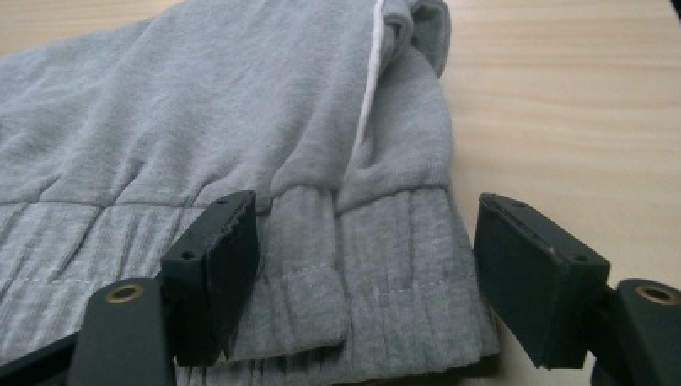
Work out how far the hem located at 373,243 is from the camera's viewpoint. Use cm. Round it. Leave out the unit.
10
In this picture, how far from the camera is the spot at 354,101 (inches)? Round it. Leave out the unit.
5
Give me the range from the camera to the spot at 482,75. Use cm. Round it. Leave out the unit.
17
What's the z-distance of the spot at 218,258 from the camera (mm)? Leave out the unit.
72
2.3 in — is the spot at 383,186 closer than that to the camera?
no
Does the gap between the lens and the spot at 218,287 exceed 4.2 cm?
yes
